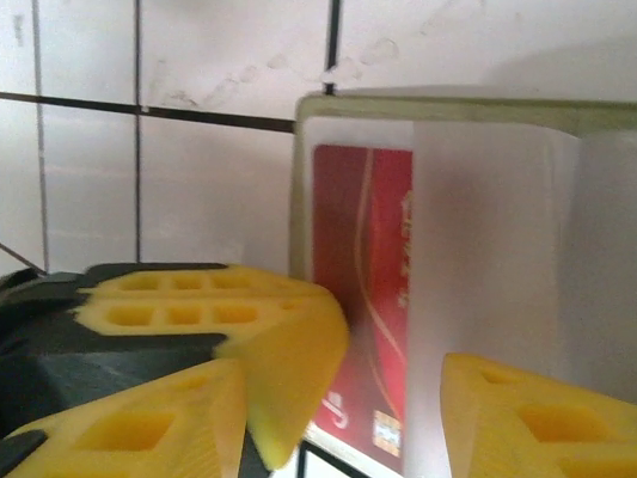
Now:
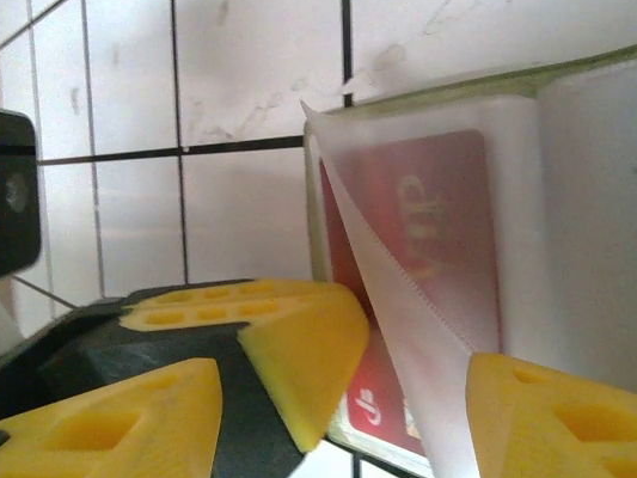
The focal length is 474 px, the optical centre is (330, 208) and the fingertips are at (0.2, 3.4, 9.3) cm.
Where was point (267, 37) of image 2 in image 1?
[245, 2]
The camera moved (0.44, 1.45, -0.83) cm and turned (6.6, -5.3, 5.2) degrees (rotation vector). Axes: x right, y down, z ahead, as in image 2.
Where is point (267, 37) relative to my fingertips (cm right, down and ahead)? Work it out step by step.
In image 1: (245, 2)
Lens distortion: small
Corrected for the turn = (245, 2) rotated by (-6.6, 5.3, -5.2) degrees = (277, 72)
Disparity in y = 72 - 37 = 35 px
Pixels from centre = 72 - 208 = -136 px
Depth = (focal length * move down - pixels from centre * move ahead) / disparity = (474 * 1.45 - (-136) * (-0.83)) / 35 = (687.3 - 112.88) / 35 = 574.42 / 35 = 16.4 cm
Right of the camera = (x - centre x) * depth / focal length = (267 - 330) * 16.4 / 474 = -2.2 cm
Down from the camera = (y - centre y) * depth / focal length = (37 - 208) * 16.4 / 474 = -5.9 cm
Offset = (right, down, depth) - fingertips = (-2.2, -5.9, 16.4) - (0.2, 3.4, 9.3) = (-2.4, -9.3, 7.1) cm
Would closing now pinch that exact spot? no
